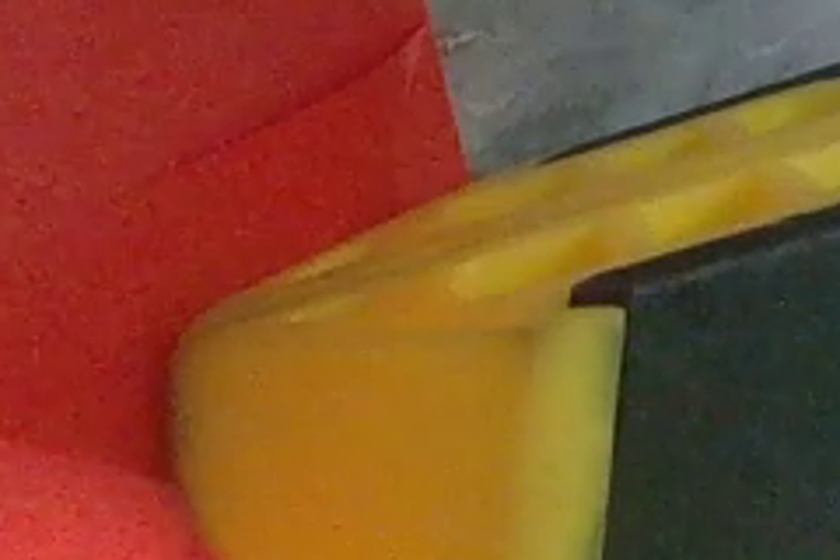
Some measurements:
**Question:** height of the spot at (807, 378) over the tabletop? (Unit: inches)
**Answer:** Around 2.0 inches.

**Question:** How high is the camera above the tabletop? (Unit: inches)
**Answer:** Around 3.4 inches.

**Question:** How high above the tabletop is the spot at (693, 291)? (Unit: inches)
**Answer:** Around 1.8 inches.

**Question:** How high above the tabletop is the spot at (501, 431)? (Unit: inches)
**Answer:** Around 1.4 inches.

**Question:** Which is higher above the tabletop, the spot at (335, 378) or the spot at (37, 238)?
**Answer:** The spot at (335, 378).

